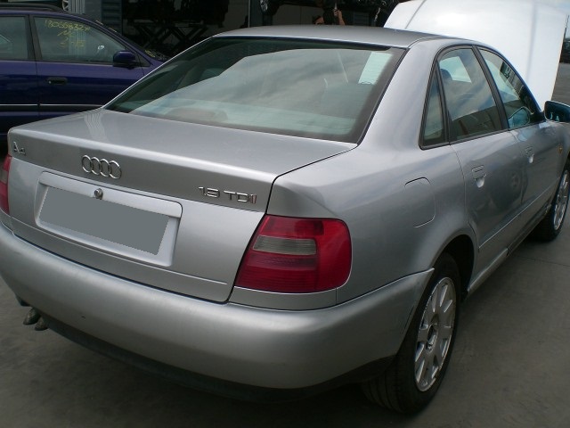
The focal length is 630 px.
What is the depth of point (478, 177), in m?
2.491
